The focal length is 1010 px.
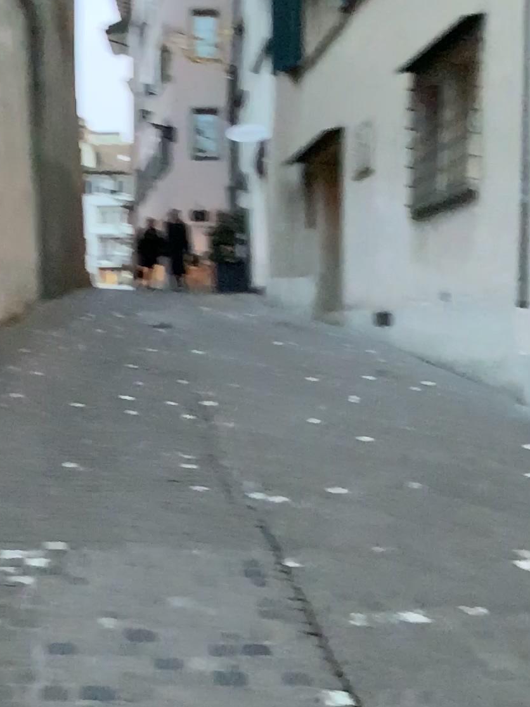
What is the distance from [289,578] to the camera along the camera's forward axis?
4.14 meters

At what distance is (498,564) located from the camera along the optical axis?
435 centimetres

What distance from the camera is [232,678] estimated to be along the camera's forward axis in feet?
10.5

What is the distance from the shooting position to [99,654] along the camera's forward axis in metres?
3.31

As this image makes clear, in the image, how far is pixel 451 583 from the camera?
4.13 metres
